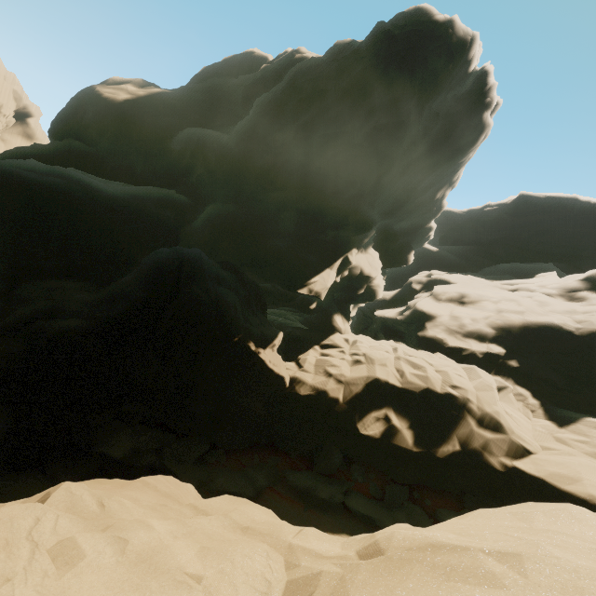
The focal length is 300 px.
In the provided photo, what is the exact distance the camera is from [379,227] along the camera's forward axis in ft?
109

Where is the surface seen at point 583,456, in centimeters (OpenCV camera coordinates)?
(1304, 726, 1362)

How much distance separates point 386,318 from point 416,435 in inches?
630

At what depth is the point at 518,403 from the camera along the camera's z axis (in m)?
17.1

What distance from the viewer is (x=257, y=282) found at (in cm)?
1964

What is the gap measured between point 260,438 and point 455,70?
3144 cm

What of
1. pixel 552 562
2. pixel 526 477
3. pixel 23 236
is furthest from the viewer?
pixel 23 236

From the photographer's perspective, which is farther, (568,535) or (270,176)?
(270,176)

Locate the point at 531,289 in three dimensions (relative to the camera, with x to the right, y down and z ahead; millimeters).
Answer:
(21454, -814, 27406)

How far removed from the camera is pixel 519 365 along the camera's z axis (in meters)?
19.2

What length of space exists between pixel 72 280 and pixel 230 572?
51.5ft

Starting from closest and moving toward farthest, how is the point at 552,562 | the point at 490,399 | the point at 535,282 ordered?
1. the point at 552,562
2. the point at 490,399
3. the point at 535,282

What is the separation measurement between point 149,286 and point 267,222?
886 cm

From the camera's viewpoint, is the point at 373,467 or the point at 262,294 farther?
the point at 262,294

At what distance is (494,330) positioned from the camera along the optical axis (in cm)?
2127

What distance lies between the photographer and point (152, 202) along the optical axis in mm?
19688

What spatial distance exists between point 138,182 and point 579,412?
36224mm

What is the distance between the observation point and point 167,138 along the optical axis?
1082 inches

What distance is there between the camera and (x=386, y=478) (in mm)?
14961

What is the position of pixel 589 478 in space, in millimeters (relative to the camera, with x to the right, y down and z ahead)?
(12100, 7492, 12391)

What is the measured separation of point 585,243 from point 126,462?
5891cm

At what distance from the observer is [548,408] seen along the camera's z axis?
1680cm

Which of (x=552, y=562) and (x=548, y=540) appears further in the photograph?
(x=548, y=540)
